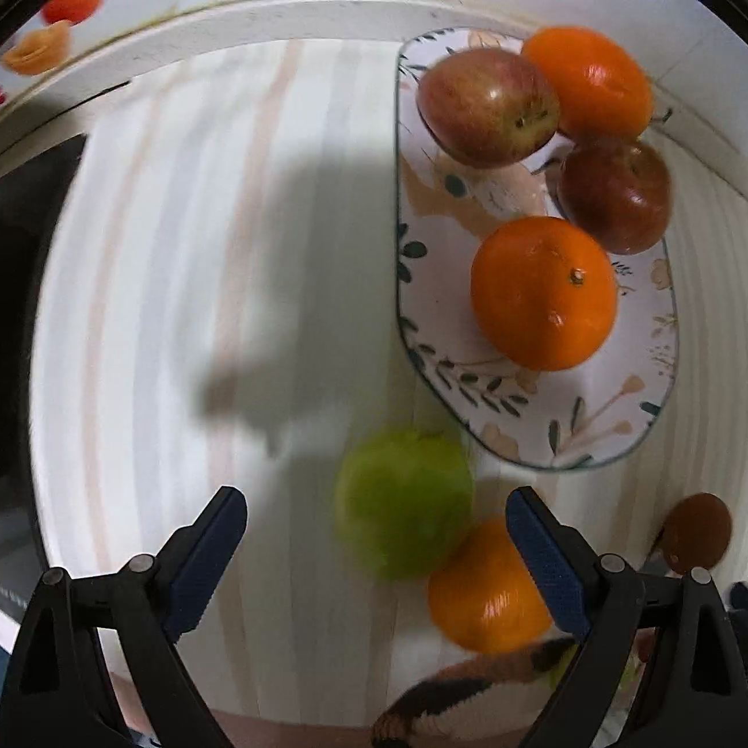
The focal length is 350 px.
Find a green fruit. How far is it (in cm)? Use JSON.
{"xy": [405, 489], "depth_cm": 11.4}
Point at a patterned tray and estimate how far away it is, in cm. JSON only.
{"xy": [584, 416], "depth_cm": 14.6}
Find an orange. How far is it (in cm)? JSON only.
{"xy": [542, 281], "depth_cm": 10.5}
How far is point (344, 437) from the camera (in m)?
0.15
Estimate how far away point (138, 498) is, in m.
0.15
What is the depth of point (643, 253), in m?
0.15
